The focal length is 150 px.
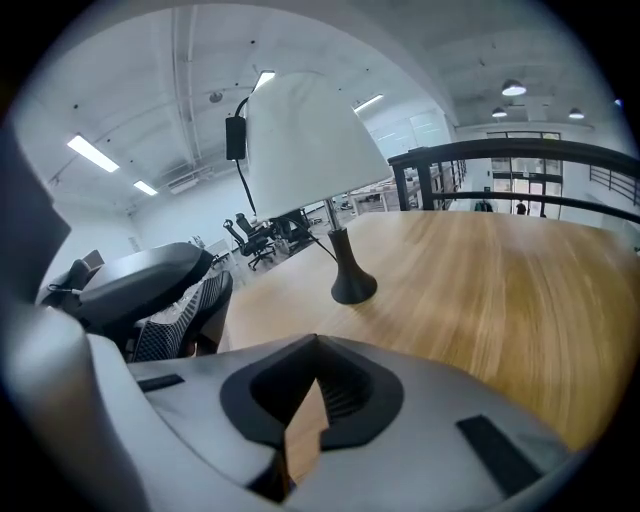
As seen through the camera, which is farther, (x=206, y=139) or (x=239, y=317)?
(x=206, y=139)

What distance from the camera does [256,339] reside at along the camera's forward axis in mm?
261

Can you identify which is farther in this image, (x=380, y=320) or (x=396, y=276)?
(x=396, y=276)

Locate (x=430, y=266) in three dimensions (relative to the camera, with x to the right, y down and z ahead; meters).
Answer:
(0.229, 0.026, 0.273)

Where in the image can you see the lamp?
[301,151]

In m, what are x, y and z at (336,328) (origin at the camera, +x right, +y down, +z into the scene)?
(0.026, 0.124, 0.235)

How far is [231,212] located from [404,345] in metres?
5.065

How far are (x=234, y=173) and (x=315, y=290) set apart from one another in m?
5.565

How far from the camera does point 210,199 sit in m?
3.871

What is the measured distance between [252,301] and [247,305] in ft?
0.058

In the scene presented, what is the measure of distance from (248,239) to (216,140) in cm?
347.1

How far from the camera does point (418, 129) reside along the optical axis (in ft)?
10.766

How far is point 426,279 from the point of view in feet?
0.822

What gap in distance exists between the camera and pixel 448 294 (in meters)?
0.201

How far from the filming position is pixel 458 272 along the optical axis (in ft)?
0.741

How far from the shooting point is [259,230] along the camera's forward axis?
3.122m

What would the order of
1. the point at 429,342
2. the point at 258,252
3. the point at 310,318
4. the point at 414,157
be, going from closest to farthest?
1. the point at 429,342
2. the point at 310,318
3. the point at 414,157
4. the point at 258,252

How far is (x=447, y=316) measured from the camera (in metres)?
0.172
